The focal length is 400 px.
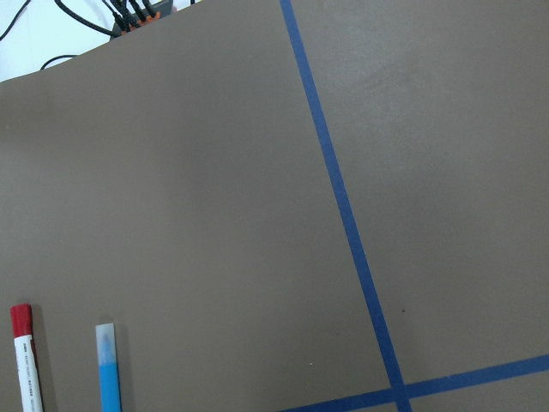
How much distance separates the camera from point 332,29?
36.9 centimetres

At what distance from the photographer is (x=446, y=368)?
11.64 inches

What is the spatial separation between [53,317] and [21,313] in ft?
0.10

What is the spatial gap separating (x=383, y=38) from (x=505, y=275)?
0.22 m

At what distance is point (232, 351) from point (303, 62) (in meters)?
0.27

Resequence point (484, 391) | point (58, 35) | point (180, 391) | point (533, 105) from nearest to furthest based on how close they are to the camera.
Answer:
1. point (484, 391)
2. point (533, 105)
3. point (180, 391)
4. point (58, 35)

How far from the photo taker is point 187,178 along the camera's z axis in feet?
1.25

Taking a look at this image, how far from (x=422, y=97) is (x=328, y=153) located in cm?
9.1

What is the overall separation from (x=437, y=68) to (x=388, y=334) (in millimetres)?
225

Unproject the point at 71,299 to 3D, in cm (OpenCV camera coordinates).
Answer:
(-20.0, 9.4, 38.9)

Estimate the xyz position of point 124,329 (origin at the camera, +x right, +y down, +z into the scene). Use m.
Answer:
(-0.140, 0.116, 0.369)

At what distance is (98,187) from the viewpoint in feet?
1.32

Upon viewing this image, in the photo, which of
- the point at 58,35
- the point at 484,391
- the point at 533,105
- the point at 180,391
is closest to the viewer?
the point at 484,391

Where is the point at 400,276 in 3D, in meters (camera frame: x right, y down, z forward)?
(0.100, 0.058, 0.316)

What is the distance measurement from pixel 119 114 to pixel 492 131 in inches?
13.85

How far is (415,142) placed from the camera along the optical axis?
33.1 cm

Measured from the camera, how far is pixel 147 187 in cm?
38.9

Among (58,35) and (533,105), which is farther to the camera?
(58,35)

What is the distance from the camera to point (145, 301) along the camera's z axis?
36.8cm

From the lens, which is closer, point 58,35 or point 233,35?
point 233,35

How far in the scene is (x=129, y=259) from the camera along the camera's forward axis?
0.38 meters

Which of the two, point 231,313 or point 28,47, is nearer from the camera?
point 231,313

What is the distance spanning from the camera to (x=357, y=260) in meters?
0.33
